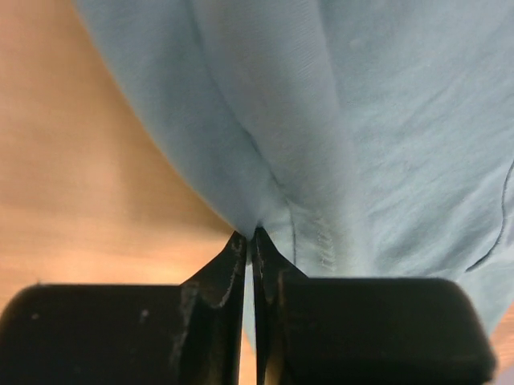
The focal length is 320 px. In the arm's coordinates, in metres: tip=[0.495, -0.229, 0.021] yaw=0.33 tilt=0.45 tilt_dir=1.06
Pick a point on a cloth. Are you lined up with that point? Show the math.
Cloth: at (321, 120)
Going straight down, the gripper lands at: (250, 232)
Error right in the image ≈ 0.030 m
Error up in the image ≈ 0.053 m
Image right, in the arm's axes = (cos(yaw), sin(yaw)) = (cos(0.33), sin(0.33)) = (0.946, 0.324)
Image up, in the arm's axes = (-sin(yaw), cos(yaw)) = (-0.324, 0.946)
Move = error right × image right + error up × image up = 0.030 × (0.946, 0.324) + 0.053 × (-0.324, 0.946) = (0.011, 0.060) m
Target = tip + move = (0.495, -0.229) + (0.011, 0.060) = (0.506, -0.169) m
Length of the move = √(0.011² + 0.060²) = 0.061 m
Lined up (within 0.02 m)? 0.061 ≥ 0.02, so no
